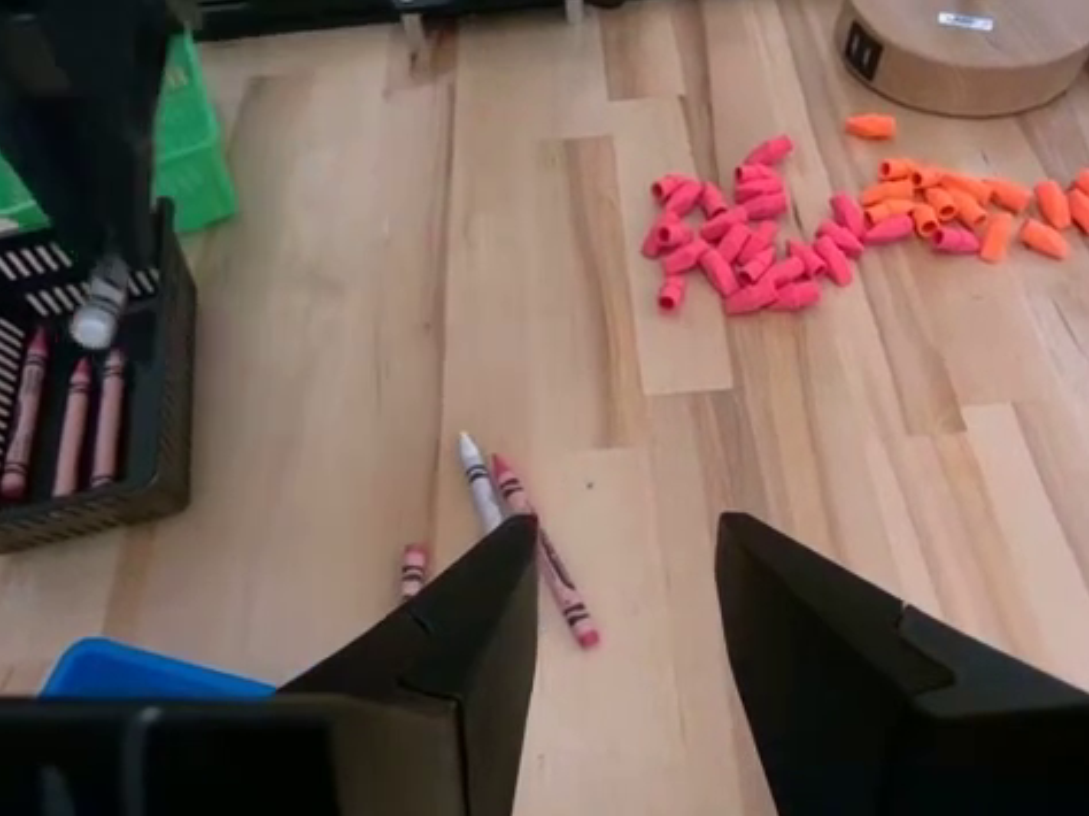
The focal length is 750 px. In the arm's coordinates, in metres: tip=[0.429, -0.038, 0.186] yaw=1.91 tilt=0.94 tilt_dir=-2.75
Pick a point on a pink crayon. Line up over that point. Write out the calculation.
Pink crayon: at (511, 488)
Spot straight below the gripper: (629, 751)
Offset right in the picture ≈ -0.046 m
Offset up in the picture ≈ 0.102 m
Picture right, in the arm's axes = (cos(yaw), sin(yaw)) = (cos(1.91), sin(1.91)) = (-0.333, 0.943)
Picture up, in the arm's axes = (-sin(yaw), cos(yaw)) = (-0.943, -0.333)
Move = offset right × picture right + offset up × picture up = -0.046 × (-0.333, 0.943) + 0.102 × (-0.943, -0.333) = (-0.081, -0.077) m
Goal = tip + move = (0.429, -0.038) + (-0.081, -0.077) = (0.348, -0.115) m
Distance to move = √((-0.081)² + (-0.077)²) = 0.112 m
Already lined up (within 0.02 m)? 0.112 ≥ 0.02, so no
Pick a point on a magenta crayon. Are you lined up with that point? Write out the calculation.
Magenta crayon: at (35, 357)
Spot straight below the gripper: (629, 751)
Offset right in the picture ≈ -0.285 m
Offset up in the picture ≈ 0.176 m
Picture right, in the arm's axes = (cos(yaw), sin(yaw)) = (cos(1.91), sin(1.91)) = (-0.333, 0.943)
Picture up, in the arm's axes = (-sin(yaw), cos(yaw)) = (-0.943, -0.333)
Move = offset right × picture right + offset up × picture up = -0.285 × (-0.333, 0.943) + 0.176 × (-0.943, -0.333) = (-0.071, -0.327) m
Goal = tip + move = (0.429, -0.038) + (-0.071, -0.327) = (0.358, -0.365) m
Distance to move = √((-0.071)² + (-0.327)²) = 0.335 m
Lined up (within 0.02 m)? 0.335 ≥ 0.02, so no
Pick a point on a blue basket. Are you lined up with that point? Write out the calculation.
Blue basket: at (106, 670)
Spot straight below the gripper: (629, 751)
Offset right in the picture ≈ -0.171 m
Offset up in the picture ≈ 0.017 m
Picture right, in the arm's axes = (cos(yaw), sin(yaw)) = (cos(1.91), sin(1.91)) = (-0.333, 0.943)
Picture up, in the arm's axes = (-sin(yaw), cos(yaw)) = (-0.943, -0.333)
Move = offset right × picture right + offset up × picture up = -0.171 × (-0.333, 0.943) + 0.017 × (-0.943, -0.333) = (0.041, -0.167) m
Goal = tip + move = (0.429, -0.038) + (0.041, -0.167) = (0.470, -0.205) m
Distance to move = √(0.041² + (-0.167)²) = 0.172 m
Lined up (within 0.02 m)? 0.172 ≥ 0.02, so no
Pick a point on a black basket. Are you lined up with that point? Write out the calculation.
Black basket: at (5, 283)
Spot straight below the gripper: (629, 751)
Offset right in the picture ≈ -0.294 m
Offset up in the picture ≈ 0.203 m
Picture right, in the arm's axes = (cos(yaw), sin(yaw)) = (cos(1.91), sin(1.91)) = (-0.333, 0.943)
Picture up, in the arm's axes = (-sin(yaw), cos(yaw)) = (-0.943, -0.333)
Move = offset right × picture right + offset up × picture up = -0.294 × (-0.333, 0.943) + 0.203 × (-0.943, -0.333) = (-0.094, -0.345) m
Goal = tip + move = (0.429, -0.038) + (-0.094, -0.345) = (0.335, -0.383) m
Distance to move = √((-0.094)² + (-0.345)²) = 0.358 m
Lined up (within 0.02 m)? 0.358 ≥ 0.02, so no
